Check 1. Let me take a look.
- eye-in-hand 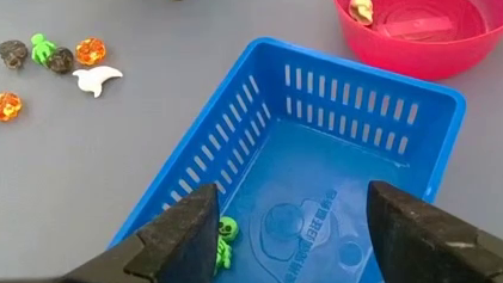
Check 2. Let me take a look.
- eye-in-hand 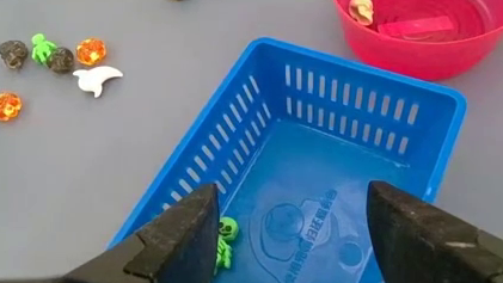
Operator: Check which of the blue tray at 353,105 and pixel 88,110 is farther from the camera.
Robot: pixel 88,110
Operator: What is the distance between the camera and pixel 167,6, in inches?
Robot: 13.3
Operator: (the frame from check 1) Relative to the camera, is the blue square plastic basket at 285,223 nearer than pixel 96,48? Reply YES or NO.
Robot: YES.
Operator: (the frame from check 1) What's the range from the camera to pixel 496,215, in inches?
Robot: 7.8
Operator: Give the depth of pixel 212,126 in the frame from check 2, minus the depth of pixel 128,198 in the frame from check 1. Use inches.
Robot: -1.8
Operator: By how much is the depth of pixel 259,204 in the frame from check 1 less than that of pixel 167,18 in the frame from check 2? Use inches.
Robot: 4.2
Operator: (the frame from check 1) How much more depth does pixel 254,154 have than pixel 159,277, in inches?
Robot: 7.1
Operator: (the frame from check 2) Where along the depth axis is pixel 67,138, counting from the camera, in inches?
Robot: 11.1
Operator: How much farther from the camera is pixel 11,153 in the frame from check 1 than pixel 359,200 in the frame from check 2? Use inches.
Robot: 2.8
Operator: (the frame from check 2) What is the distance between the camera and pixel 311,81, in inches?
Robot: 8.5
